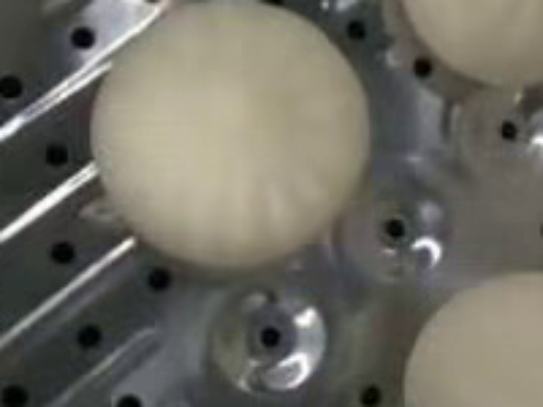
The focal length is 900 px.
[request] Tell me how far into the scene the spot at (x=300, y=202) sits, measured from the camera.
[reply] roughly 25.1 centimetres
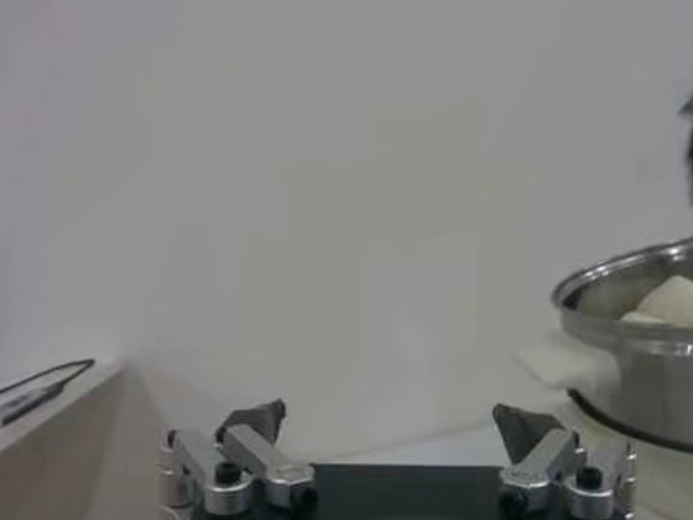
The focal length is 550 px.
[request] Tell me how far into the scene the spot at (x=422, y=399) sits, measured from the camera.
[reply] roughly 72.0 centimetres
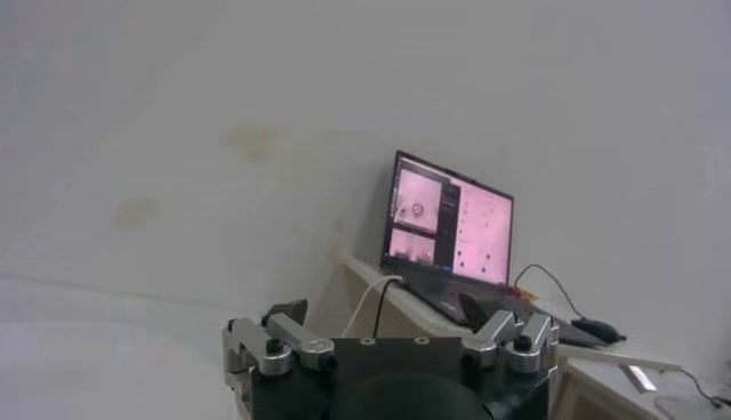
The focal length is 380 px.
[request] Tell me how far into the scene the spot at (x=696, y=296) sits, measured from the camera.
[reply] roughly 136.6 centimetres
